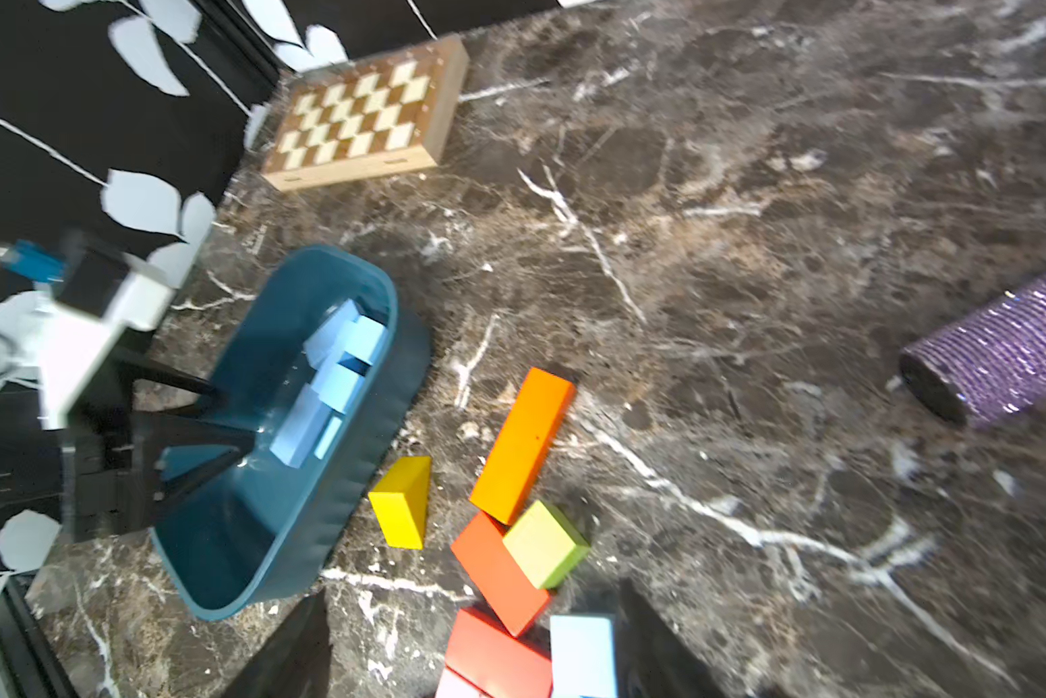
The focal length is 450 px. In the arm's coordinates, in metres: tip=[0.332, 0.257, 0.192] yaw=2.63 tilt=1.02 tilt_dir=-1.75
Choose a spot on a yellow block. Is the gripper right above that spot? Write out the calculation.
Yellow block: pixel (399, 497)
Going straight down, the gripper lands at: (628, 611)
Gap right in the picture ≈ -0.127 m
Gap up in the picture ≈ 0.059 m
Picture right, in the arm's axes = (cos(yaw), sin(yaw)) = (cos(2.63), sin(2.63)) = (-0.872, 0.490)
Picture up, in the arm's axes = (-sin(yaw), cos(yaw)) = (-0.490, -0.872)
Move = gap right × picture right + gap up × picture up = -0.127 × (-0.872, 0.490) + 0.059 × (-0.490, -0.872) = (0.082, -0.114) m
Target = tip + move = (0.332, 0.257) + (0.082, -0.114) = (0.414, 0.143) m
Length of the move = √(0.082² + (-0.114)²) = 0.140 m
Lined up (within 0.02 m)? 0.140 ≥ 0.02, so no
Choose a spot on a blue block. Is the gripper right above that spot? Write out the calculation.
Blue block: pixel (579, 632)
Going straight down, the gripper lands at: (628, 611)
Gap right in the picture ≈ -0.018 m
Gap up in the picture ≈ -0.008 m
Picture right, in the arm's axes = (cos(yaw), sin(yaw)) = (cos(2.63), sin(2.63)) = (-0.872, 0.490)
Picture up, in the arm's axes = (-sin(yaw), cos(yaw)) = (-0.490, -0.872)
Move = gap right × picture right + gap up × picture up = -0.018 × (-0.872, 0.490) + (-0.008) × (-0.490, -0.872) = (0.020, -0.002) m
Target = tip + move = (0.332, 0.257) + (0.020, -0.002) = (0.352, 0.255) m
Length of the move = √(0.020² + (-0.002)²) = 0.02010 m
Lined up (within 0.02 m)? 0.02010 ≥ 0.02, so no
